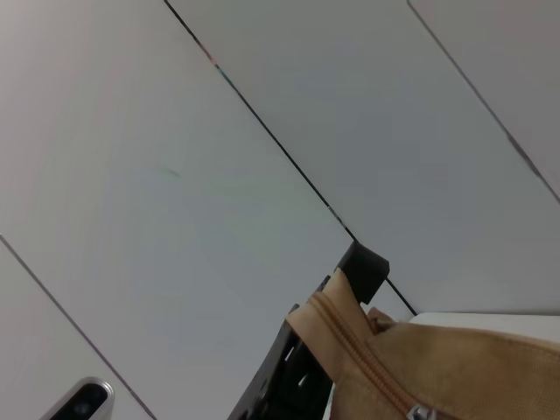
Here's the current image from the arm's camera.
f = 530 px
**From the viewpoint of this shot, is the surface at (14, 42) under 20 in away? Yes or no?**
no

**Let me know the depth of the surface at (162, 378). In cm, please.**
74.3 cm

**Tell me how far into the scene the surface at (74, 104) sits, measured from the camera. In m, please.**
0.770 m

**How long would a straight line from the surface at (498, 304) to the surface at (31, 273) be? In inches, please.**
24.1 in

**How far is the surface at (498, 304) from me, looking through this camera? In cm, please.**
66.4 cm

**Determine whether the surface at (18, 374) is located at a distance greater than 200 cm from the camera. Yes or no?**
no

